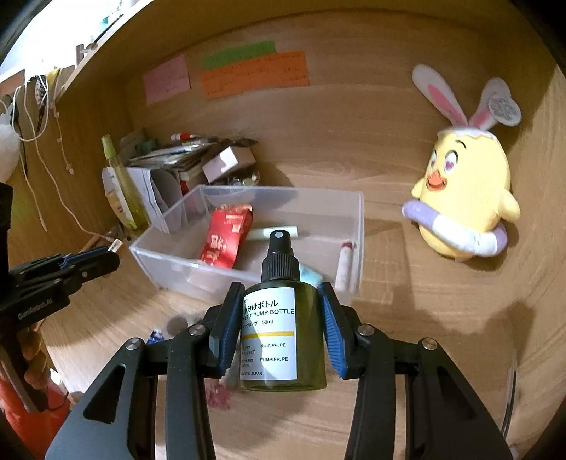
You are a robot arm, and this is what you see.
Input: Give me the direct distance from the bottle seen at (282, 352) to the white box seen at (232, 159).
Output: 12.9 in
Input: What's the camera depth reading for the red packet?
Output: 12.0 in
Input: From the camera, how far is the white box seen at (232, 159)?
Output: 13.6 in
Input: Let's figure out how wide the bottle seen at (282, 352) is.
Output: 1.4 in
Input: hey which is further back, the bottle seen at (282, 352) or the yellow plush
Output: The yellow plush
